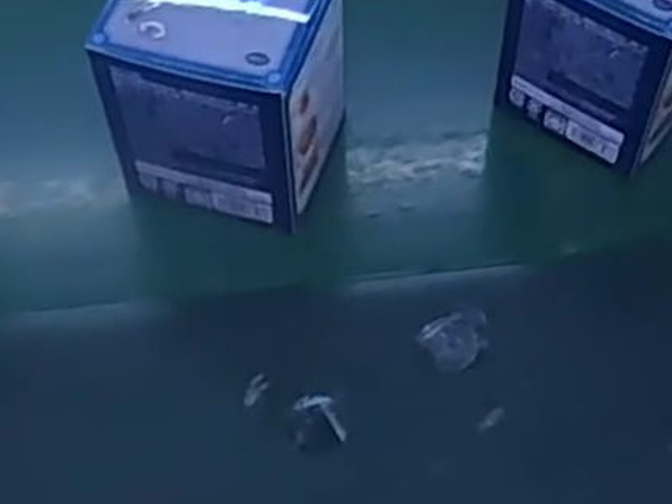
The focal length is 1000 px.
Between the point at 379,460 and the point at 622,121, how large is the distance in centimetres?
18.9

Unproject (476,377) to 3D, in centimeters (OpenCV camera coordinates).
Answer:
(5.9, 5.2, 40.7)

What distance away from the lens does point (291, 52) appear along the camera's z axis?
388 millimetres

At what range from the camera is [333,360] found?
1.357 feet

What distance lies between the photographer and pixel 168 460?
1.293 ft

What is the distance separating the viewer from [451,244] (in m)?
0.47

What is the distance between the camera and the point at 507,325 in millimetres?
423

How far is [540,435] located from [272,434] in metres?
0.11

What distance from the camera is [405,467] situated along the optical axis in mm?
389

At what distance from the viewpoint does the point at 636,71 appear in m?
0.42

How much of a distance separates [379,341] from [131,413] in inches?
4.06

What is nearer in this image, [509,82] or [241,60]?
[241,60]

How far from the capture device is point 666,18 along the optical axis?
39.7 centimetres

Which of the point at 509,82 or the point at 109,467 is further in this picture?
the point at 509,82

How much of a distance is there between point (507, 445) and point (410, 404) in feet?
0.14

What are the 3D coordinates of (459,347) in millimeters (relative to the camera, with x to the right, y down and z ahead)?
(52, 40, 414)

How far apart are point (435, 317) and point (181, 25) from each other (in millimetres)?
158

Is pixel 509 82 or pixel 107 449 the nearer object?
pixel 107 449

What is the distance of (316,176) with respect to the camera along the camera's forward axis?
1.506 feet

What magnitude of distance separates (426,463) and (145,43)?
197 mm

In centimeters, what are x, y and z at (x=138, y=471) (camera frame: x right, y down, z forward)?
(-7.4, 8.4, 39.2)
